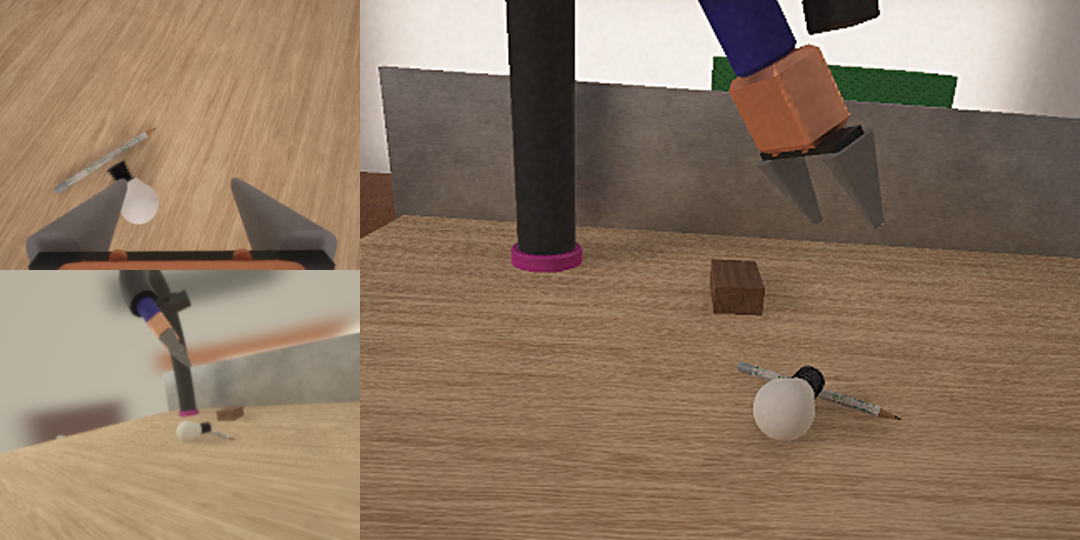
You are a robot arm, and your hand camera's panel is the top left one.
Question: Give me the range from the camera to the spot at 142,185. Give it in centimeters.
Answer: 25.0 cm

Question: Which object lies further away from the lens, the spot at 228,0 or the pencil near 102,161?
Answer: the spot at 228,0

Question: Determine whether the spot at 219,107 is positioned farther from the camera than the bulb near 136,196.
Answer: yes

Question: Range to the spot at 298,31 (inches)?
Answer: 16.7 in

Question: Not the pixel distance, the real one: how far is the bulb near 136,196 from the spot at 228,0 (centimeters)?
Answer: 38.7 cm

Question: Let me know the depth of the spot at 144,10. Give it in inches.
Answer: 13.7 in

